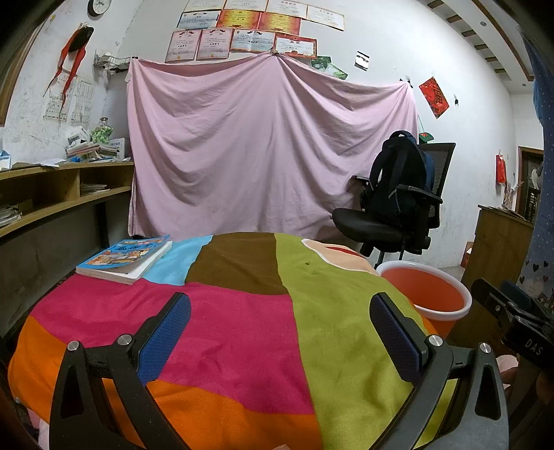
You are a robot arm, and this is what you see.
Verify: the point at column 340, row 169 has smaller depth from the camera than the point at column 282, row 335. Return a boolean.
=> False
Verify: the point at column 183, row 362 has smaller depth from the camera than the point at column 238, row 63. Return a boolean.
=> True
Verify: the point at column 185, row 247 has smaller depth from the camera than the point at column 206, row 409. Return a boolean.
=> False
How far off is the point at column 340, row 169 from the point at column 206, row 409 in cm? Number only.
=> 129.3
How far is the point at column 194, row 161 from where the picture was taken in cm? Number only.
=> 102.8
